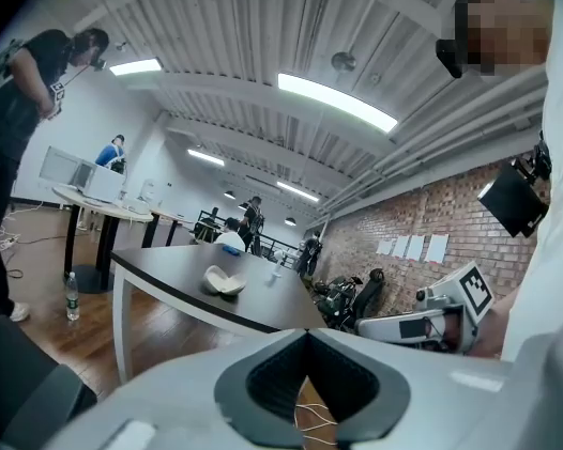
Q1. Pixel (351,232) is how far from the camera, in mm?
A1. 3319 mm.

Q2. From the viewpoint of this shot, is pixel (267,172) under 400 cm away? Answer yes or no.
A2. No.

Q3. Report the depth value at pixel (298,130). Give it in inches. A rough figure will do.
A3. Pixel (298,130) sits about 116 in away.

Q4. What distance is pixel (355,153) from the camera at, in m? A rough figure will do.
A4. About 2.71 m.

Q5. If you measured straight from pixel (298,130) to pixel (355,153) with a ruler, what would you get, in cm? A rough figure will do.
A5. Around 117 cm.

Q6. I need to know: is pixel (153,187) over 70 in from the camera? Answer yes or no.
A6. Yes.

